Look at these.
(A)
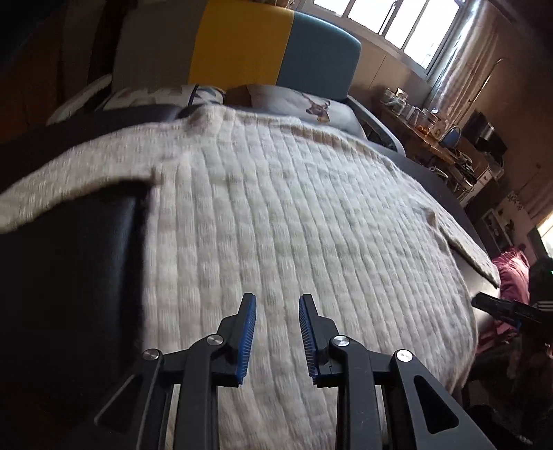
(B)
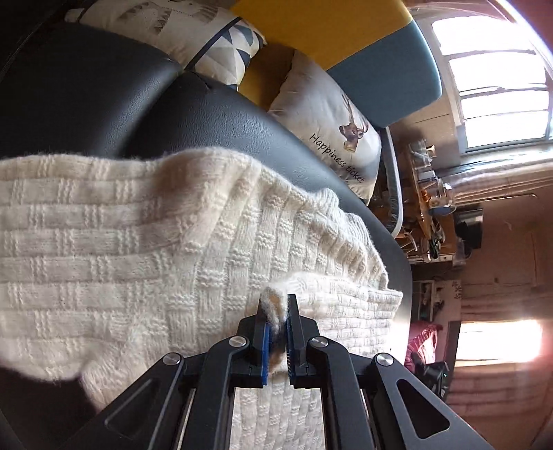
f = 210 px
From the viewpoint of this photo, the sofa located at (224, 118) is 0.170 m away.
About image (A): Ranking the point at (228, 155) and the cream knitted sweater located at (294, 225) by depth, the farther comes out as the point at (228, 155).
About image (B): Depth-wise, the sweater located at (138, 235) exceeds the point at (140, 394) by 0.059 m.
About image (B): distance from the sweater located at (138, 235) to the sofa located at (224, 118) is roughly 0.132 m
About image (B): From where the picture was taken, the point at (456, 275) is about 1.751 m away.
